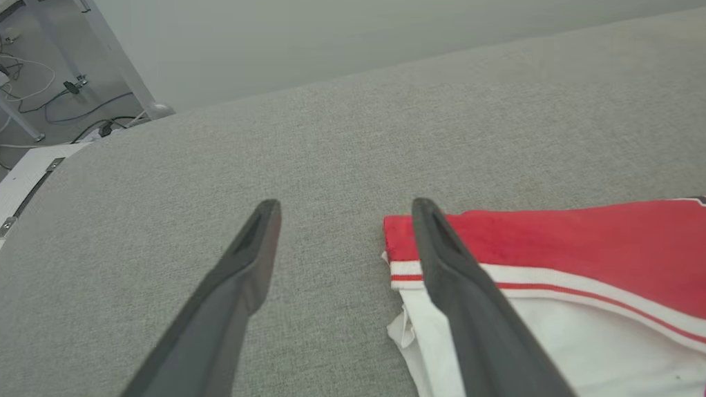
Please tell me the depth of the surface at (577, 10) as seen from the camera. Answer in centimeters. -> ~58.8 cm
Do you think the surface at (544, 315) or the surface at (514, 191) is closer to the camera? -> the surface at (544, 315)
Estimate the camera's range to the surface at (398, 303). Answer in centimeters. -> ~20.5 cm
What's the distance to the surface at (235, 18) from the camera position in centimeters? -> ~51.7 cm
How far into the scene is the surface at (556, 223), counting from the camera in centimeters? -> ~21.7 cm
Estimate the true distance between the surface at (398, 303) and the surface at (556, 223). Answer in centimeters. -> ~11.1 cm
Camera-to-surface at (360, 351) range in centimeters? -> ~19.2 cm
